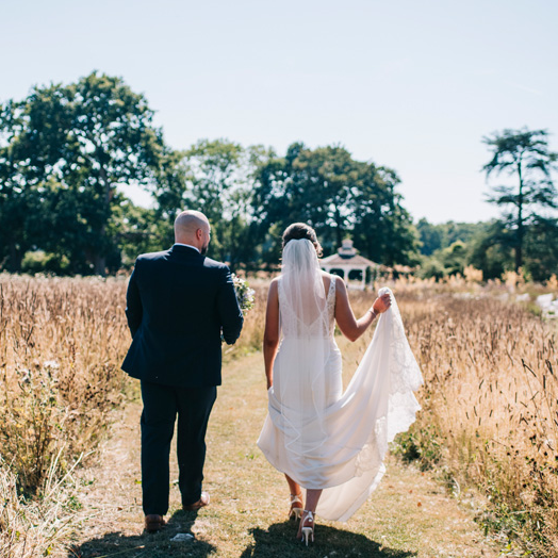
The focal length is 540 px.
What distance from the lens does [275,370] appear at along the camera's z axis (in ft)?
14.1

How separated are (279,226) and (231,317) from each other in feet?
155

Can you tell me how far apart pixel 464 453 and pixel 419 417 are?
1.20 m

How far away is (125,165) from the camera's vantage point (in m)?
40.7

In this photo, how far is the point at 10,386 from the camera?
4576 millimetres

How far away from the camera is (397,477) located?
18.7 ft

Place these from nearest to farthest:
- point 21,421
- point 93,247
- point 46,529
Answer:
point 46,529, point 21,421, point 93,247

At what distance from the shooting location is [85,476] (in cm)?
495

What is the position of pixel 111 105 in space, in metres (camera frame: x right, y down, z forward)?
(-12.50, -12.90, 39.73)

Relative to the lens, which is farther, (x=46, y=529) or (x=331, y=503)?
(x=331, y=503)

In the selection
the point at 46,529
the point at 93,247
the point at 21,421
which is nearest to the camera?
the point at 46,529

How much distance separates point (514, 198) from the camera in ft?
162

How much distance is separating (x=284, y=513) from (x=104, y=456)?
2.11m

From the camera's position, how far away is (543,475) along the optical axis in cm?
383

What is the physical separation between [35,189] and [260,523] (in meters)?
37.3

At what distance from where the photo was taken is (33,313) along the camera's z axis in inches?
258

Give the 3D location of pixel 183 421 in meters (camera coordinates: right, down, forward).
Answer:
(-0.74, 1.10, 4.20)

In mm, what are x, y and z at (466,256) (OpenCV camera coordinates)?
(18151, -2240, 53765)

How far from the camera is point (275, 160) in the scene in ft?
174

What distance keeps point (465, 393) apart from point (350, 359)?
4.78m

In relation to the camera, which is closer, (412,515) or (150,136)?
(412,515)

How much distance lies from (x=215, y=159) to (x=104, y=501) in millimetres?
51402
